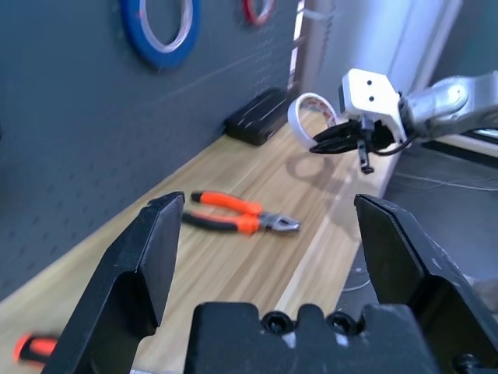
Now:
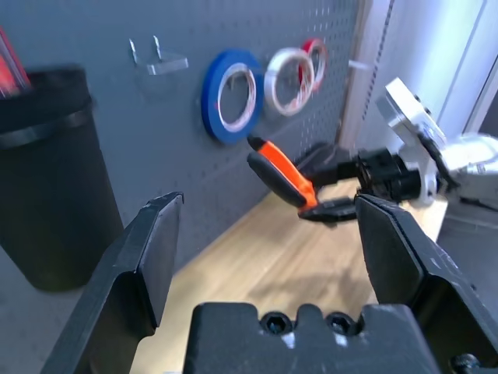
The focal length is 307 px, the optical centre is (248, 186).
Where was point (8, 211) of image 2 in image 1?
out of view
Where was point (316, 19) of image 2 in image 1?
out of view
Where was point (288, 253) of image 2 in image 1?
[235, 193]
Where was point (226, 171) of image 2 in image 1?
[163, 101]
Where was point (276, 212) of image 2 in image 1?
[225, 155]
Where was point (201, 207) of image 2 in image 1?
[135, 141]
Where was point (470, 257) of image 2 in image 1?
[420, 212]
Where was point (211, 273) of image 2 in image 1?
hidden
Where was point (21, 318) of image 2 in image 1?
out of view
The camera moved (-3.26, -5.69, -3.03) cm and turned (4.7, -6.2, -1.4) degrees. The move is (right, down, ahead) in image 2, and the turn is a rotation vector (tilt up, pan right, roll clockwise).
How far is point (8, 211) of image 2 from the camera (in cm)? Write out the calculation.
Match in image 1: out of view, so can't triangulate
Depth ≈ 14.4 cm
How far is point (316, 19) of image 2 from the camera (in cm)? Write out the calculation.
Match in image 1: out of view, so can't triangulate
Depth ≈ 51.8 cm
